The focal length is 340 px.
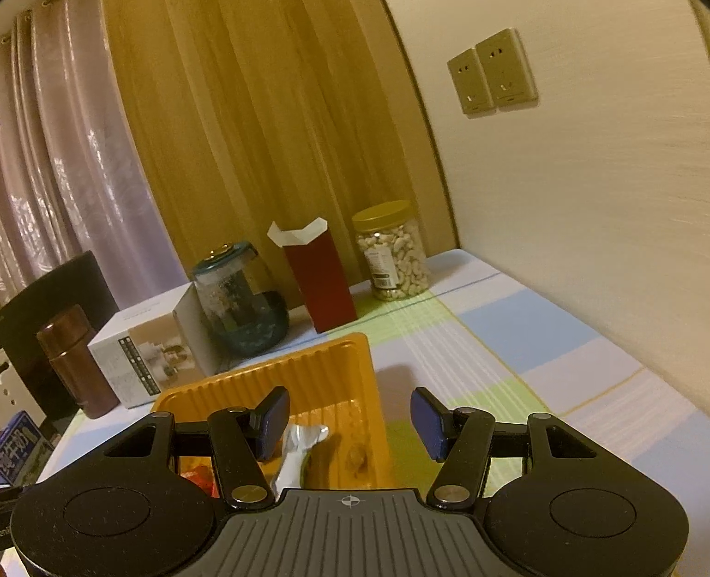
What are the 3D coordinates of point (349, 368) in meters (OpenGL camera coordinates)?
(-0.006, -0.082, -0.350)

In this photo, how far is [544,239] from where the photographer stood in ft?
1.24

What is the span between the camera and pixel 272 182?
0.56m

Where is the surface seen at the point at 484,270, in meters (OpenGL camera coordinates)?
(0.209, 0.031, -0.534)

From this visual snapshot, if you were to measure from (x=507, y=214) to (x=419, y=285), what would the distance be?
0.573 feet

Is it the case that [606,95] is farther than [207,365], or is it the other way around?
[207,365]

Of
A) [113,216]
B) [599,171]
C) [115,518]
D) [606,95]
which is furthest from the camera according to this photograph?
[113,216]

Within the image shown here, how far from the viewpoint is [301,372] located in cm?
35.5

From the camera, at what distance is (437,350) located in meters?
0.39

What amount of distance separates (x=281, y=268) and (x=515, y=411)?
0.45m

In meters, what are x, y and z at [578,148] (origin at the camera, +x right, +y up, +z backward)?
(0.213, 0.138, -0.263)

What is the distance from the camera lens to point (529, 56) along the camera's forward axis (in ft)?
0.86

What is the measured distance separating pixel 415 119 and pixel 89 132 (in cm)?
144.9

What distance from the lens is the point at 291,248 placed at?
46.5cm

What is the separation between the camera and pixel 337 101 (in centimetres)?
53.1

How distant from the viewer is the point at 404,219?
0.50 metres

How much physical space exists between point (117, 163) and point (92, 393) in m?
1.18

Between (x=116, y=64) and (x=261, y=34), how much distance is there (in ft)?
0.91

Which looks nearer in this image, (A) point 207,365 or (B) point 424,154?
(A) point 207,365

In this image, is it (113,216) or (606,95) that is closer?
(606,95)

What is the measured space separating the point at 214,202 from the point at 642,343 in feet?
2.08

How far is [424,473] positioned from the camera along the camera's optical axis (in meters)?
0.25

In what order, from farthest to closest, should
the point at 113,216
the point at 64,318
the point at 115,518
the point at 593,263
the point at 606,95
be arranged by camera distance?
the point at 113,216
the point at 64,318
the point at 593,263
the point at 606,95
the point at 115,518
